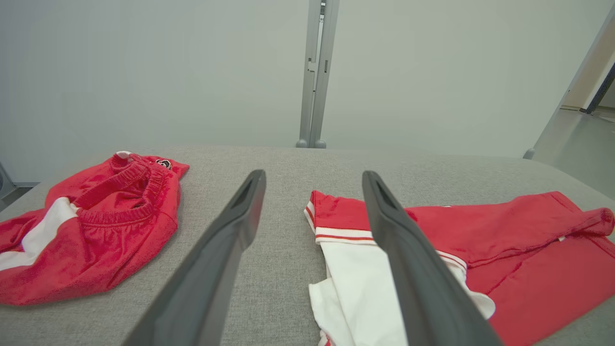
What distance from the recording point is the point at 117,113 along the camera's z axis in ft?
2.27

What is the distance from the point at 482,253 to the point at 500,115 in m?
0.84

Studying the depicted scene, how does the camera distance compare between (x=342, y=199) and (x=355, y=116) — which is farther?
(x=355, y=116)

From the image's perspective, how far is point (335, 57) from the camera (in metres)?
0.69

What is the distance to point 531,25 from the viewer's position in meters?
0.69

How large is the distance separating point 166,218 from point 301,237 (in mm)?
150

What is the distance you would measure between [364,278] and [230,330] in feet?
0.41

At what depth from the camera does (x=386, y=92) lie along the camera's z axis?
2.497 feet

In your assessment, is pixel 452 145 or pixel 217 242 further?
pixel 452 145

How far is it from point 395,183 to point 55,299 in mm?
419

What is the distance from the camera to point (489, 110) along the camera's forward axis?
841 millimetres

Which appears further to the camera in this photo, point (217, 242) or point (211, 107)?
point (211, 107)

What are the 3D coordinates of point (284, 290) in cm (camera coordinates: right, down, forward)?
(-2.2, 11.9, 22.2)

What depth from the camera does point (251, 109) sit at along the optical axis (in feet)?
2.42

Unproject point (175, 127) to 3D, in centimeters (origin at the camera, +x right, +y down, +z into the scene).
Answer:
(-41.7, -12.2, 73.9)

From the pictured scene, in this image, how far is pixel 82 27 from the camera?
566mm

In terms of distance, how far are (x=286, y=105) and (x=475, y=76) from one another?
2.089 ft

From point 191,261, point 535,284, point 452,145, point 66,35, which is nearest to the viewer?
point 191,261

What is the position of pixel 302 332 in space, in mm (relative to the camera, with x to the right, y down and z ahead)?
(-4, 141, 195)

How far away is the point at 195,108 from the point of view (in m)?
0.72

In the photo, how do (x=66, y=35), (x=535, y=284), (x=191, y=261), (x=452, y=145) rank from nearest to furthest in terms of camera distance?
1. (x=191, y=261)
2. (x=535, y=284)
3. (x=66, y=35)
4. (x=452, y=145)

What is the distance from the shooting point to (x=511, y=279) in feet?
0.81

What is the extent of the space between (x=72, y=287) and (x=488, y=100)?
1.11 meters
